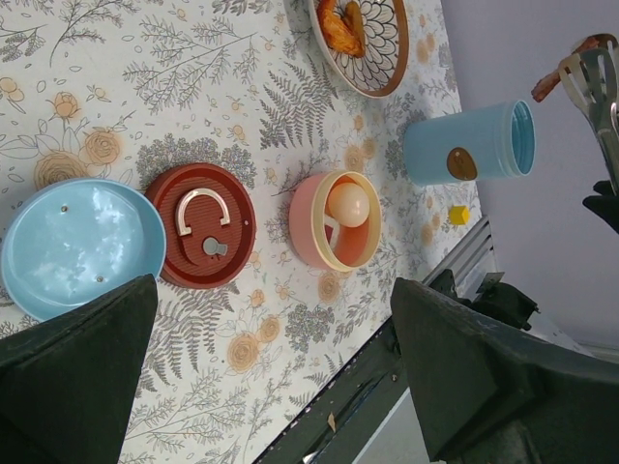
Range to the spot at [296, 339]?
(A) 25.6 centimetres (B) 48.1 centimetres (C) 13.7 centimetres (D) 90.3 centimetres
(B)
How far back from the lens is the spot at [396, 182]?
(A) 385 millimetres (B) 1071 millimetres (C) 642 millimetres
(C)
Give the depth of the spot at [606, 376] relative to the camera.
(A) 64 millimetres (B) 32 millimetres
(A)
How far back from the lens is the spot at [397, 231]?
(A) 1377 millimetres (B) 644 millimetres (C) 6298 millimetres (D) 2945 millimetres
(B)
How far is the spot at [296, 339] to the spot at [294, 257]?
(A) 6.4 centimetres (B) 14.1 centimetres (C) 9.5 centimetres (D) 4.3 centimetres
(C)
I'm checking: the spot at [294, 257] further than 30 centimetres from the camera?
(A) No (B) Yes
(B)
